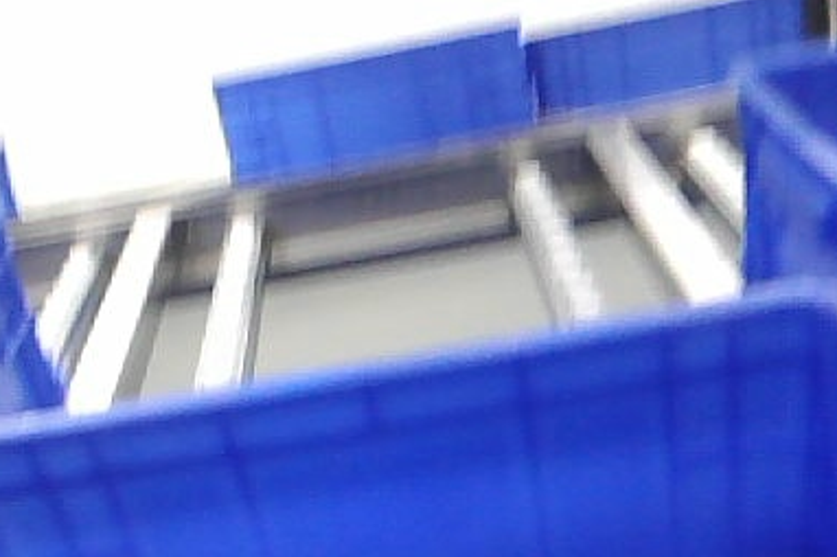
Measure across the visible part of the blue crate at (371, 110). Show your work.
Real size ≈ 43.0 cm
Opposite edges: (226, 136), (527, 80)
Size in the image = √((527 − 226)² + (136 − 80)²) = 306 px
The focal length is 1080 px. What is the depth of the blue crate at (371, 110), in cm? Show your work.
Depth = focal length × real size / size in the image = 1080 × 43.0 / 306 = 151.8 cm
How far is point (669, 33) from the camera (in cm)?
180.8
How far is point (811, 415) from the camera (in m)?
0.497
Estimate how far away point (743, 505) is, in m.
0.532
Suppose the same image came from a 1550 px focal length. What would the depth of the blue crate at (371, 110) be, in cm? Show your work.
Depth = focal length × real size / size in the image = 1550 × 43.0 / 306 = 217.8 cm
